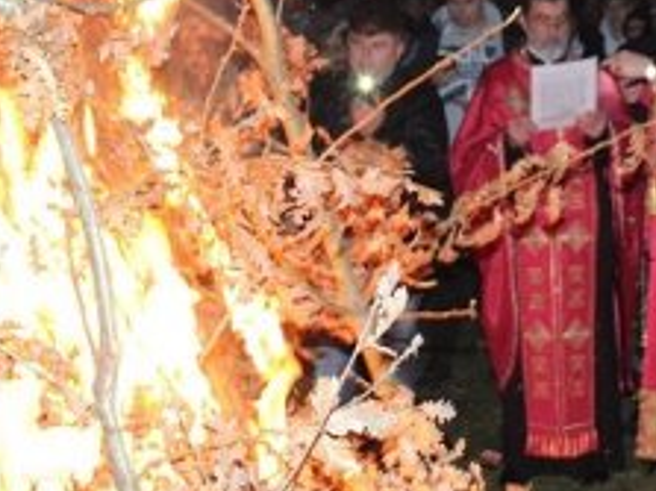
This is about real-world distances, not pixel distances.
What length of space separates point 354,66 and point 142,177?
3.35 m

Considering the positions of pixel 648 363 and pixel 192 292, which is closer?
pixel 192 292

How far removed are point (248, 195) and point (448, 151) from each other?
3464 mm

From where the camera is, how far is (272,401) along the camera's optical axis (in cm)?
447

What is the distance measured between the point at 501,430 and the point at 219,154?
401 cm

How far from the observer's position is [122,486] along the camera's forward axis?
2.87 m

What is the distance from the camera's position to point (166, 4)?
14.4ft

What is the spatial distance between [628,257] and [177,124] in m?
3.61

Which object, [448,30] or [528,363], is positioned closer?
[528,363]

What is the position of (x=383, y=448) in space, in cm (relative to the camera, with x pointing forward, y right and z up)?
(379, 13, -46)

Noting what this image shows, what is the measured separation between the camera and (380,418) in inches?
115

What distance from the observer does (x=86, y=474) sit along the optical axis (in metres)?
4.00

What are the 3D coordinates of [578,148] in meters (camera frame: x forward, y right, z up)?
(6.95, 1.04, 0.40)

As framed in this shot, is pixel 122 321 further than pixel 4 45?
Yes

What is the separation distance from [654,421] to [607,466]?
297 mm

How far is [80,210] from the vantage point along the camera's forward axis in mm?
2783

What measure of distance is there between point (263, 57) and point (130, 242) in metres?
0.51

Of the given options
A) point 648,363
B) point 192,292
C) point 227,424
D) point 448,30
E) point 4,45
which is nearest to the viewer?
point 4,45

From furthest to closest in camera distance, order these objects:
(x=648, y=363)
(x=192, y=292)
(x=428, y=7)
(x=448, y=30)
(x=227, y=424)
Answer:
(x=428, y=7) > (x=448, y=30) > (x=648, y=363) > (x=192, y=292) > (x=227, y=424)

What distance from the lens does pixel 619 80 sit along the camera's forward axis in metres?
7.25

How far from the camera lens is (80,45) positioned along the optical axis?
11.9 feet

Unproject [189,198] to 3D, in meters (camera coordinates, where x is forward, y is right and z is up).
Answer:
(4.05, -0.33, 0.11)

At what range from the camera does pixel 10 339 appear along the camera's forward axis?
3.27 meters
